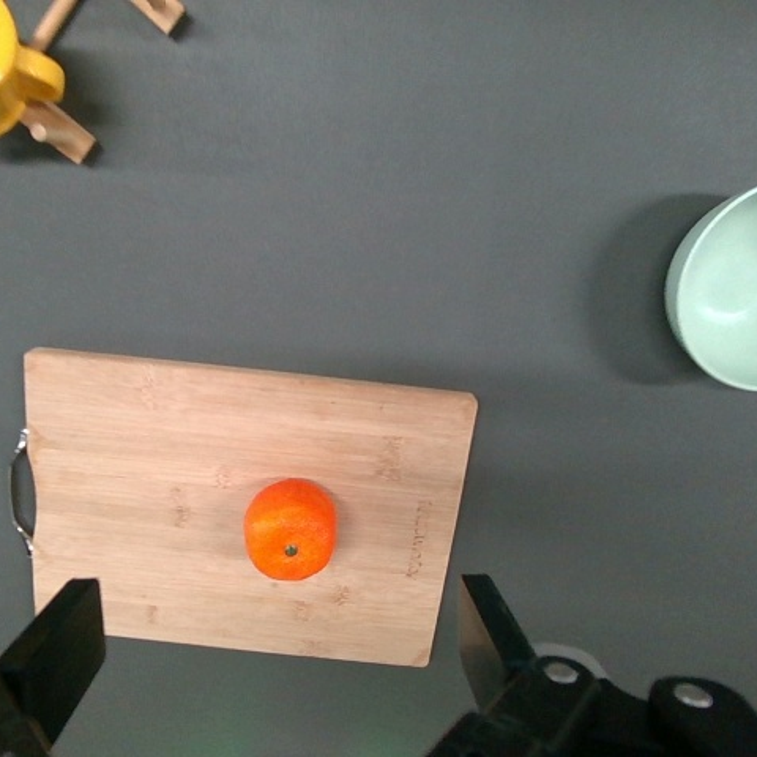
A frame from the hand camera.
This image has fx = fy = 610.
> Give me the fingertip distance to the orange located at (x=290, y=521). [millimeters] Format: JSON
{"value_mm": 255}
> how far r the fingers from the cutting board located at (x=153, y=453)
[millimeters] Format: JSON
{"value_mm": 318}
